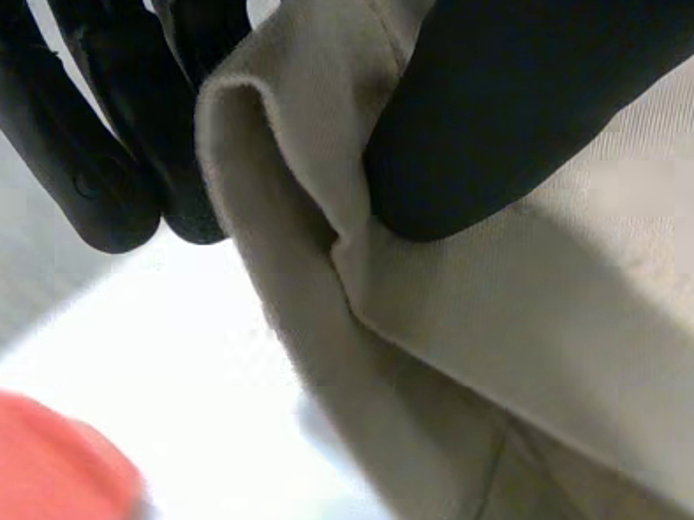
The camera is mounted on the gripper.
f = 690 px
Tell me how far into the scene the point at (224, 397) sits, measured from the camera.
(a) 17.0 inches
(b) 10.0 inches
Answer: a
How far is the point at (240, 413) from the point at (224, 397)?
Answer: 0.9 inches
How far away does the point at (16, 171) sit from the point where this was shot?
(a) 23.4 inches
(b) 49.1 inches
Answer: a
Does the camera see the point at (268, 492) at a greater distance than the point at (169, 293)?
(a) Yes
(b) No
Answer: b
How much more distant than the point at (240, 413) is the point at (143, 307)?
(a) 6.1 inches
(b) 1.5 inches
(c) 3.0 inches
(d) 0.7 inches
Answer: a
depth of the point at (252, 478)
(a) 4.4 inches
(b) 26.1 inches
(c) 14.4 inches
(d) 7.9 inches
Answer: c
